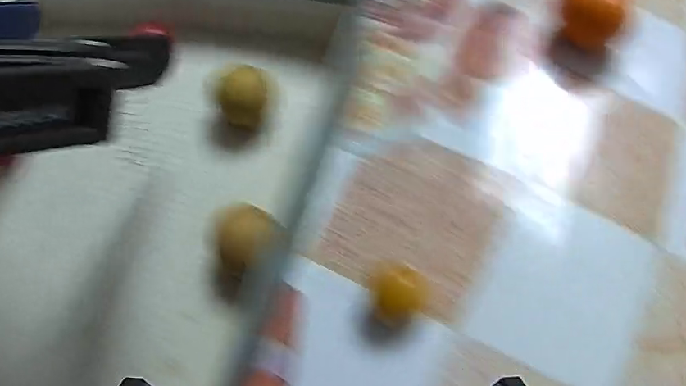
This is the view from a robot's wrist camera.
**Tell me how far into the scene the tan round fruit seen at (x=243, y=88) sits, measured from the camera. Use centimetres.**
I'd say 19.2 centimetres.

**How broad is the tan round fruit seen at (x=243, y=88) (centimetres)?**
I'd say 2.2 centimetres.

